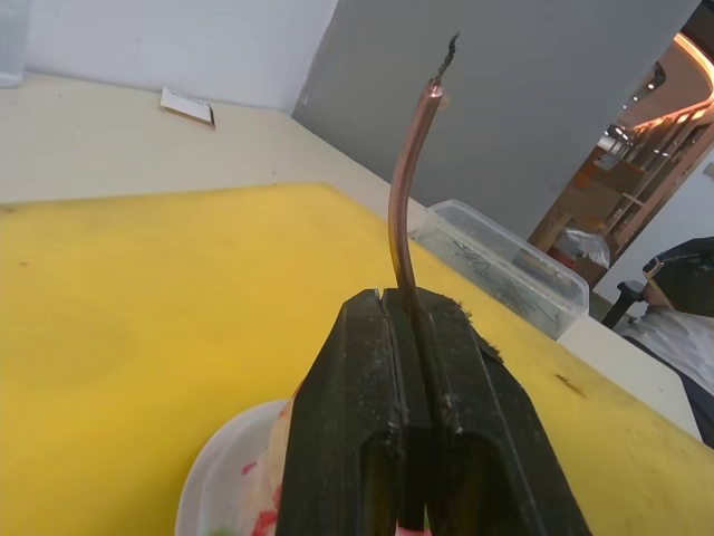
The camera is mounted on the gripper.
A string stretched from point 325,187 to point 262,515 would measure 0.428 m.
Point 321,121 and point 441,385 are 0.852 m apart.
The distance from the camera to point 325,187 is 0.533 m.
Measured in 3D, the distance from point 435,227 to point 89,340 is 0.373 m.
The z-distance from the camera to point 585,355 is 0.501 m.
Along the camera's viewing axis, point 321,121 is 0.853 m out.
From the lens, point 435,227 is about 0.499 m away.
